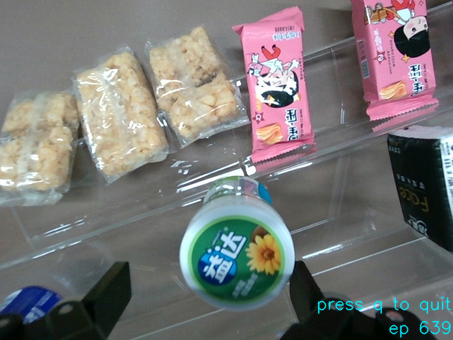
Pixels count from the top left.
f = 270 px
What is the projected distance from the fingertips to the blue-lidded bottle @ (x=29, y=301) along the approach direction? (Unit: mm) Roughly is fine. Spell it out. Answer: thirty-seven millimetres
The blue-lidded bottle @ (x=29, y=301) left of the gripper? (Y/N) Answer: Y
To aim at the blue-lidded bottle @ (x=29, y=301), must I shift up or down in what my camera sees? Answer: down
